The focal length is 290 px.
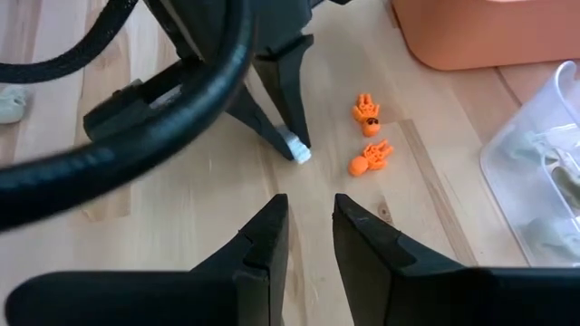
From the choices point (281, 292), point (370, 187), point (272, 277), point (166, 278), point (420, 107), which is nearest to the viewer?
point (166, 278)

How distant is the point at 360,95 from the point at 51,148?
243mm

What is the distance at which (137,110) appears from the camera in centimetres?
14.5

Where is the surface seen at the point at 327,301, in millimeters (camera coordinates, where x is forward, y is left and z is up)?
(180, -24, -85)

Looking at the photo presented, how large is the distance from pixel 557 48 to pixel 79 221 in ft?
1.24

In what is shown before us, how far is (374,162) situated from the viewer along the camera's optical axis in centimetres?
20.8

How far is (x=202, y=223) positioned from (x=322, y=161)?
0.10 m

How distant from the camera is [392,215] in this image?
0.20 m

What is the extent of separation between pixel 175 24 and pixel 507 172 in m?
0.22

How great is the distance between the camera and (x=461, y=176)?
0.700 ft

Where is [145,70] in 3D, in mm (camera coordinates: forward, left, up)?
(256, 125, 81)

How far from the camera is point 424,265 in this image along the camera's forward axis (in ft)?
0.20

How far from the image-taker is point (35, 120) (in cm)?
23.5

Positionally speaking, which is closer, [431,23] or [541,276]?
[541,276]

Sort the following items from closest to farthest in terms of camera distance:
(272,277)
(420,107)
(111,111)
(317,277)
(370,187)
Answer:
(272,277) < (111,111) < (317,277) < (370,187) < (420,107)

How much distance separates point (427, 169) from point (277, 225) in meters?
0.17

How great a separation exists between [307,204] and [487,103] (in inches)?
6.74

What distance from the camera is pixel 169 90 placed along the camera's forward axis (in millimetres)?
165

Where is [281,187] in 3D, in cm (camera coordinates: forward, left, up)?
(21.1, 0.5, -1.8)

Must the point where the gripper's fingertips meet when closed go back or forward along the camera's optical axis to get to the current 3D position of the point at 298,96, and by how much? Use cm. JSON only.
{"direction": "forward", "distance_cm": 8.1}

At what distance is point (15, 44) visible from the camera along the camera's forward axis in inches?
10.60

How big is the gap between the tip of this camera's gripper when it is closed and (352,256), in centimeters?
2.7

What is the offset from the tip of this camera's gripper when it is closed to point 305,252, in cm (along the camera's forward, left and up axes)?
(8.3, -0.1, -4.0)

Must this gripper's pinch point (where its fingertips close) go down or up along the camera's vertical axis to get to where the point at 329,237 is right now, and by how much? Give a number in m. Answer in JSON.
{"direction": "down", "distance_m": 0.032}

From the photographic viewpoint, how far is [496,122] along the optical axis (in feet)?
0.76

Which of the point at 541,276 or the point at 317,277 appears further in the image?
the point at 317,277
